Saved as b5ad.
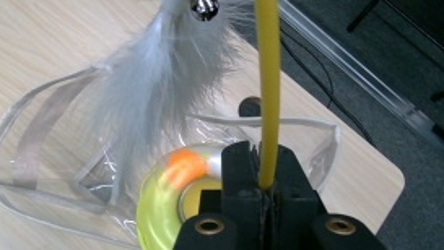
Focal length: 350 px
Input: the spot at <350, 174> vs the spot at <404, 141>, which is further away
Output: The spot at <404, 141>
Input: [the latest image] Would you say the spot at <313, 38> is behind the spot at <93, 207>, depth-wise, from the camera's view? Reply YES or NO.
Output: YES
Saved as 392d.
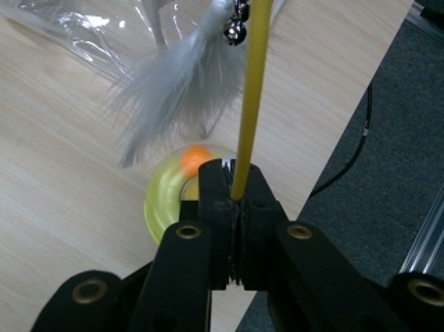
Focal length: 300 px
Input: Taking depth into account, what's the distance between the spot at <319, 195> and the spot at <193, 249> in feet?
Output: 3.3 ft
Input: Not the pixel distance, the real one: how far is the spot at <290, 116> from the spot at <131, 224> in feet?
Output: 0.7 ft
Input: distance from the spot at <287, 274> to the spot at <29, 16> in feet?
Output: 1.2 ft
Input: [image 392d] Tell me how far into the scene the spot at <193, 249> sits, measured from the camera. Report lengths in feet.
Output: 0.2 ft
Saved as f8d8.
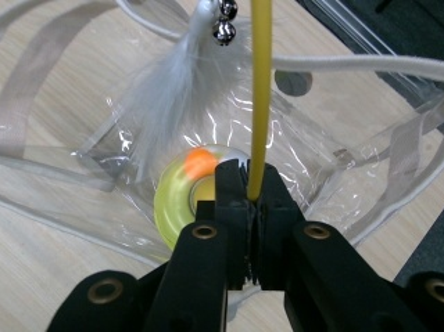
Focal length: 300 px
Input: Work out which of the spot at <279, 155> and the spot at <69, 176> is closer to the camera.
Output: The spot at <69, 176>
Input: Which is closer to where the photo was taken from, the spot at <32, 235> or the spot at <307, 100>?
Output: The spot at <32, 235>
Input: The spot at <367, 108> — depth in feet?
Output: 1.3 ft
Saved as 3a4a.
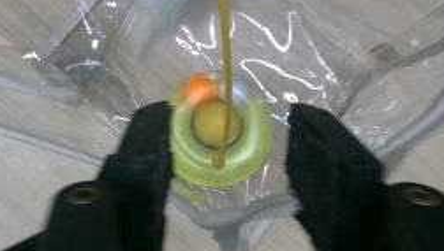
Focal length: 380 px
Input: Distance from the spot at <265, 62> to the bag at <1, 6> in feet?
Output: 0.8 ft
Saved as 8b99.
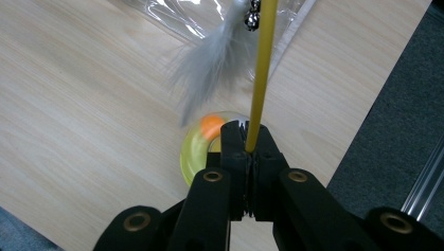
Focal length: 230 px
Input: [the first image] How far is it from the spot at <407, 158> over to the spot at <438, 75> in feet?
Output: 1.3 ft
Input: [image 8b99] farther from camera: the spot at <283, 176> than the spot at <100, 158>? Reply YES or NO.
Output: NO
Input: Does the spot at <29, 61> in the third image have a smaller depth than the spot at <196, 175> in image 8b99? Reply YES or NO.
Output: NO
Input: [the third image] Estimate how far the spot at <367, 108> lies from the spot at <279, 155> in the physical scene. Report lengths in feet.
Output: 0.4 ft
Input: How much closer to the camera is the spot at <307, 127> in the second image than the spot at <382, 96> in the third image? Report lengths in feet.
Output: 0.2 ft
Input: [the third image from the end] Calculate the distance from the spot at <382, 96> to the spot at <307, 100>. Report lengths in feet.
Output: 0.3 ft
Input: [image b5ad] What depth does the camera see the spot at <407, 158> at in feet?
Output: 4.2 ft
